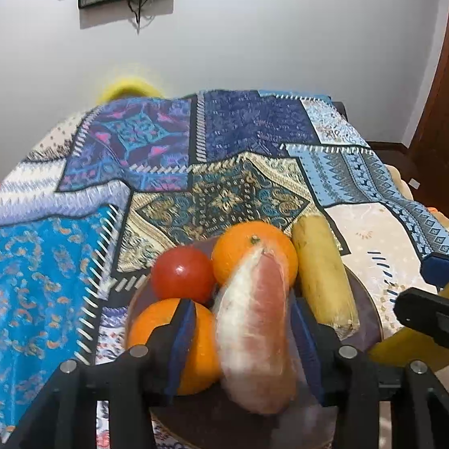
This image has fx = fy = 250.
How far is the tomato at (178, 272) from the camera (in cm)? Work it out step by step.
True size ≈ 4.6 cm
Edges: (151, 269), (214, 277)
Apparent size = √((214 − 151)² + (277 − 269)²) = 64 px
Depth = focal length × true size ÷ apparent size = 250 × 4.6 ÷ 64 = 18.0 cm
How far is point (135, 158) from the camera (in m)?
0.312
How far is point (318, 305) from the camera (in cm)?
16.1
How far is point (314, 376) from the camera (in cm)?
7.3
